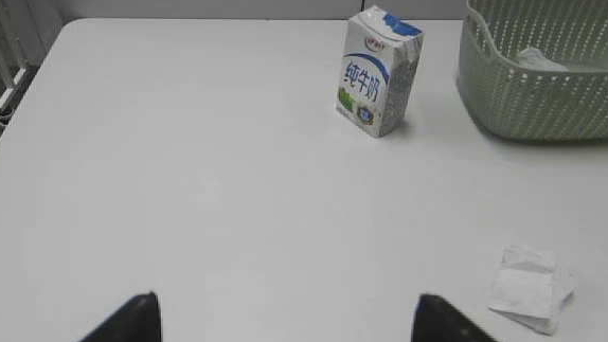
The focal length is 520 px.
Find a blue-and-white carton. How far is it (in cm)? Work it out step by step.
Pixel: (382, 47)
Opposite edges: (365, 130), (389, 13)
Span in pixels = √((389 − 365)² + (130 − 13)²) = 119 px
True span ≈ 11.2 cm
Distance from the camera = focal length × true span ÷ span in pixels = 520 × 11.2 ÷ 119 = 48.9 cm
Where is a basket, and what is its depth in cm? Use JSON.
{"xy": [517, 102], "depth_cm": 47.1}
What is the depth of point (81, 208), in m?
0.461
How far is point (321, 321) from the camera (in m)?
0.386
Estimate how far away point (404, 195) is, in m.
0.471
